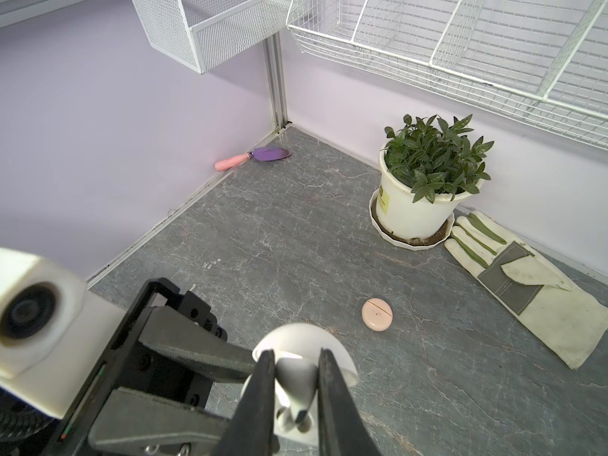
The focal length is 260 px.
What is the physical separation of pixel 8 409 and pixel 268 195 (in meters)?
0.519

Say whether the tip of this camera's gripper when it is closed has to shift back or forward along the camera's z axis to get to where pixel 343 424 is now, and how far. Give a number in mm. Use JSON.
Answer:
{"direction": "back", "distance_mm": 34}

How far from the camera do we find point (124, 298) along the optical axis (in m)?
0.487

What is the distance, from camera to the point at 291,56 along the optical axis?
2.072 feet

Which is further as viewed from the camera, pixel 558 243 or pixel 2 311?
pixel 558 243

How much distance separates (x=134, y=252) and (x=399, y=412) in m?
0.564

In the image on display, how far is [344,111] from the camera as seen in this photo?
0.632m

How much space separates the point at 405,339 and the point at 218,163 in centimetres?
56.8

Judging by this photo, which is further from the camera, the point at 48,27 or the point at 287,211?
the point at 287,211

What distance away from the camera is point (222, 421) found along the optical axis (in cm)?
11.3

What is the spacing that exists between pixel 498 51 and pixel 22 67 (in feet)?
2.240

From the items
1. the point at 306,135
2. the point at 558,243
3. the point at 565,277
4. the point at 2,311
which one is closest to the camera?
the point at 2,311

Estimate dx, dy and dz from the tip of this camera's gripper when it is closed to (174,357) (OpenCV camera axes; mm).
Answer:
(-66, 18, 42)

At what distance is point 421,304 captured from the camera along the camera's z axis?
1.504ft

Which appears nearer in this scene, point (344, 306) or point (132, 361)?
point (132, 361)

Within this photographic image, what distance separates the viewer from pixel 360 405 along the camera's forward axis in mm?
385

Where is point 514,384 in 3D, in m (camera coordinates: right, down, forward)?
(0.305, 0.213, 0.393)

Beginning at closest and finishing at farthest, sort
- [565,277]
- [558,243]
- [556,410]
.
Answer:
1. [556,410]
2. [565,277]
3. [558,243]

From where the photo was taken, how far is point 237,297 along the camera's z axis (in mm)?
478

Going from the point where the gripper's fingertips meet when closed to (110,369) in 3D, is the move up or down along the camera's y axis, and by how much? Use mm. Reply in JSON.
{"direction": "down", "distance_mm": 21}

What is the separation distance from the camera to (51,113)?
0.375m

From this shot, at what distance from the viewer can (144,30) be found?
1.306ft

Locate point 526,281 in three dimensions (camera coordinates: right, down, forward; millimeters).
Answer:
(382, 86, 461)

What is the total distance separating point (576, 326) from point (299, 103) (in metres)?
0.708

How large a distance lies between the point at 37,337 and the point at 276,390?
0.091 m

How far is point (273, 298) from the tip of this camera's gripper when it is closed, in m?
0.390

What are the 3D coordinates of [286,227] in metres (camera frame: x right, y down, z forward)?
(-0.039, -0.002, 0.557)
